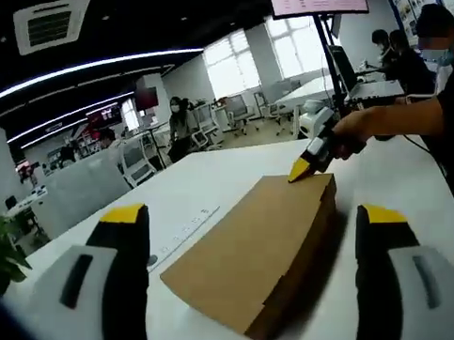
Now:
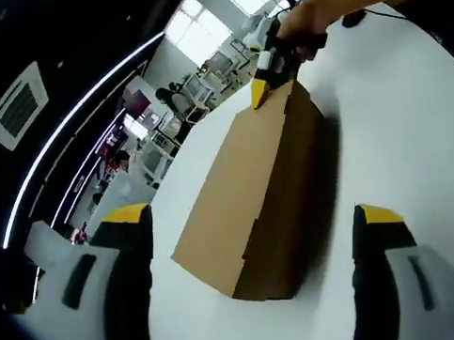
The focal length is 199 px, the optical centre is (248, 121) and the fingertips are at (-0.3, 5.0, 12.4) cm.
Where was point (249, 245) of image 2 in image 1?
[271, 294]
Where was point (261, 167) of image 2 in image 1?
[293, 237]
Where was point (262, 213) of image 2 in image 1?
[287, 273]
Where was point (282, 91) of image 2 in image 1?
[319, 178]
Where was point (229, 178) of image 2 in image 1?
[253, 234]
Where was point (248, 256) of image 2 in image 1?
[267, 304]
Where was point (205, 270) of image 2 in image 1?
[211, 305]
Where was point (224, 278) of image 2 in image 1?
[235, 316]
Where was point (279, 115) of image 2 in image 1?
[315, 200]
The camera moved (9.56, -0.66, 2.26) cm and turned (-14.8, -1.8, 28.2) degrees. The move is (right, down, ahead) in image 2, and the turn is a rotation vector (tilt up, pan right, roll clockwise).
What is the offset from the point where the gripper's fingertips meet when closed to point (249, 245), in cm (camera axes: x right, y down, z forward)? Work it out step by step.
Same point in image 1: (271, 294)
Lens distortion: too large to triangulate
Depth by eye ≈ 15.0 cm
Right of the camera ≈ 0.1 cm
Down from the camera ≈ 11.0 cm
From the fingertips = (right, down, depth) - fingertips = (0.1, 11.0, 15.0) - (-0.3, 5.0, 12.4) = (0.4, 6.0, 2.6) cm
Between the fingers? no
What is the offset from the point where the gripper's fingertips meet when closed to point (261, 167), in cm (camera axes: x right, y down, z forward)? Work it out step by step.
Same point in image 1: (293, 237)
Lens distortion: too large to triangulate
Depth by eye ≈ 21.7 cm
Right of the camera ≈ 1.5 cm
Down from the camera ≈ 5.2 cm
From the fingertips = (right, down, depth) - fingertips = (1.5, 5.2, 21.7) - (-0.3, 5.0, 12.4) = (1.8, 0.2, 9.3) cm
Between the fingers? no
